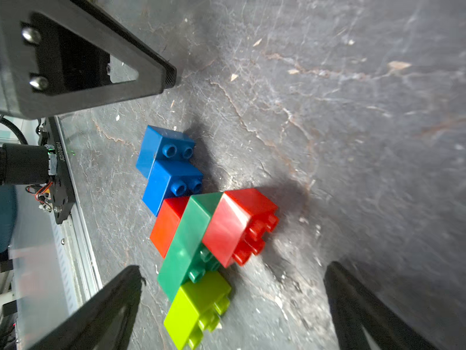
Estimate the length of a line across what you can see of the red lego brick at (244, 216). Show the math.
Real size ≈ 4.2 cm
Edge pixels: (219, 261), (259, 192)
Size in the image = √((259 - 219)² + (261 - 192)²) = 80 px
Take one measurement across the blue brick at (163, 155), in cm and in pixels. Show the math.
Real size ≈ 3.4 cm
Edge pixels: (140, 149), (186, 161)
Size in the image = √((186 - 140)² + (161 - 149)²) = 48 px
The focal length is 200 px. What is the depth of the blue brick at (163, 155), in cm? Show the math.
Depth = focal length × real size / size in the image = 200 × 3.4 / 48 = 14.2 cm
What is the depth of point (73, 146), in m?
0.314
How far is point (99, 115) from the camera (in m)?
0.261
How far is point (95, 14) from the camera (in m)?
0.110
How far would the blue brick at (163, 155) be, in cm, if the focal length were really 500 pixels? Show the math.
Depth = focal length × real size / size in the image = 500 × 3.4 / 48 = 35.4 cm
